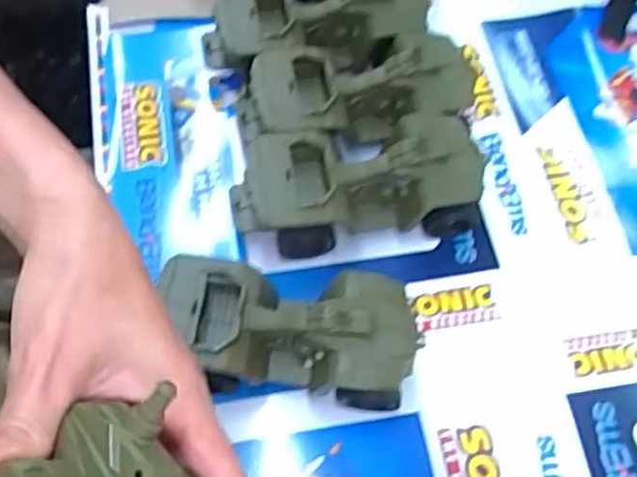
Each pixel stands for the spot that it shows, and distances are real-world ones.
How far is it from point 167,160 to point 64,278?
365mm

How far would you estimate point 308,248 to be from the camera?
56.0 cm

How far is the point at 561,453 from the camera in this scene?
0.508 m

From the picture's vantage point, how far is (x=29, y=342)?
0.240 meters

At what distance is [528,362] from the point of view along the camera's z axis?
0.539 metres

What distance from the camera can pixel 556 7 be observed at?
694 mm

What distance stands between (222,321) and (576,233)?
291 mm

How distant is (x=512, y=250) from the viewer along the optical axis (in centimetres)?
57.8

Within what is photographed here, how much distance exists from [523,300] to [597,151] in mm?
160

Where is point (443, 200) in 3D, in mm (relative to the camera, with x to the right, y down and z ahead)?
(90, -27, 527)

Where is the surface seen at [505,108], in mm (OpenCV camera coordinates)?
(164, -114, 641)

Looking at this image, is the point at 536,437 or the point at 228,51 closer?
the point at 536,437

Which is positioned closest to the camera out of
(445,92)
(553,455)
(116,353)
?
(116,353)

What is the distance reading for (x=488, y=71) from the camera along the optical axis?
65.5 cm

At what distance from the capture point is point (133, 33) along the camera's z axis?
673 millimetres

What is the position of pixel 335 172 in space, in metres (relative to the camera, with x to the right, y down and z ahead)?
(0.012, -0.048, 0.526)

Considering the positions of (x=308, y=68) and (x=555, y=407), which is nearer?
(x=555, y=407)

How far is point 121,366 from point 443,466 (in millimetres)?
316

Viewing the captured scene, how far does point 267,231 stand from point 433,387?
16.7 centimetres

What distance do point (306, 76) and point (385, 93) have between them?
72mm

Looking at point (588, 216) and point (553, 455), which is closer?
point (553, 455)

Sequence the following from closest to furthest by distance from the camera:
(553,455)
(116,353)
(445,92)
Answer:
(116,353) < (553,455) < (445,92)

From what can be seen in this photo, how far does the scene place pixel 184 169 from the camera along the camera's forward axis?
0.604 meters
